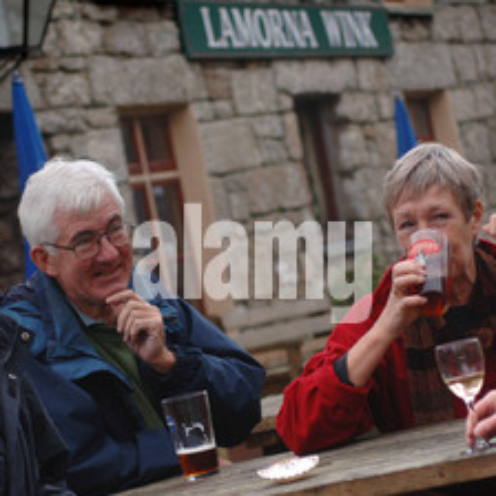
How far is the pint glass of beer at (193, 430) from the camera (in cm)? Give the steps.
Edges: (183, 394), (203, 477)
Real size ≈ 20.5 cm
Size in pixels = √((203 - 183)² + (477 - 394)²) = 85 px
Focal length ≈ 1280 px
Distance from the camera = focal length · real size / size in pixels = 1280 · 20.5 / 85 = 308.7 cm
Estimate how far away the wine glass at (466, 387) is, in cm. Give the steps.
Edges: (456, 340), (480, 450)
Real size ≈ 24.5 cm
Size in pixels = √((480 - 456)² + (450 - 340)²) = 113 px
Distance from the camera = focal length · real size / size in pixels = 1280 · 24.5 / 113 = 277.5 cm
